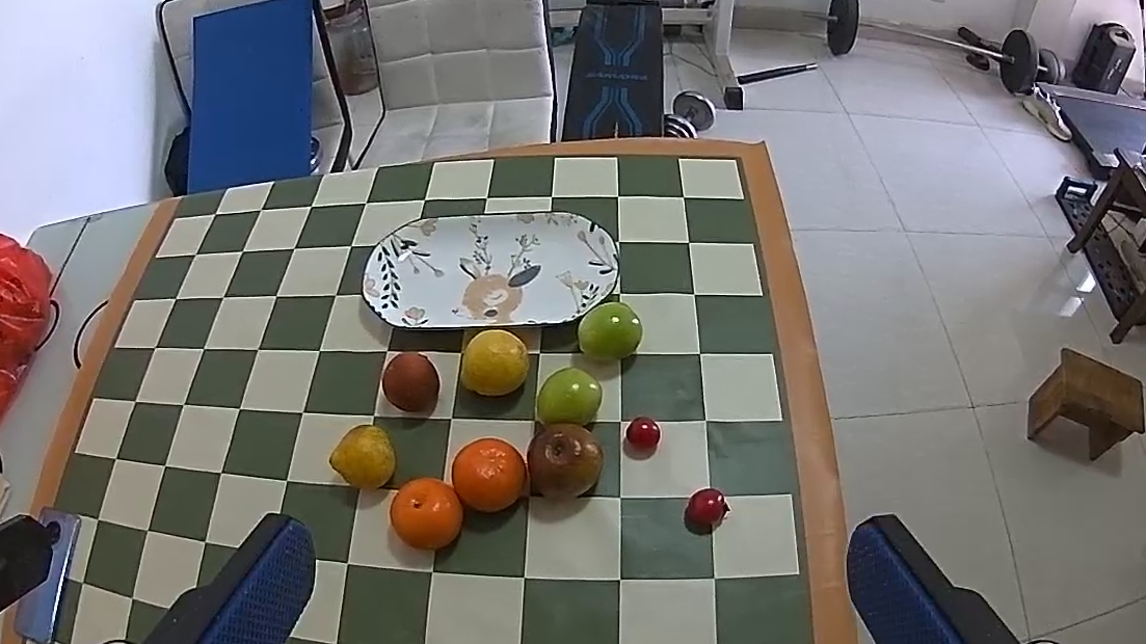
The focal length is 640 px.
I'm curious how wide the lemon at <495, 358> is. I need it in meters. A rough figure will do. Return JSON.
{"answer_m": 0.06}
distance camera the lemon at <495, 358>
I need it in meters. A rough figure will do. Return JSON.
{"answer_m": 0.58}
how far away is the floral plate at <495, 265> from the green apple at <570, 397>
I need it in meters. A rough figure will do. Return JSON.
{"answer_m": 0.21}
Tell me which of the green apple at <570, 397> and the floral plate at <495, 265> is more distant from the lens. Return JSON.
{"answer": "floral plate"}
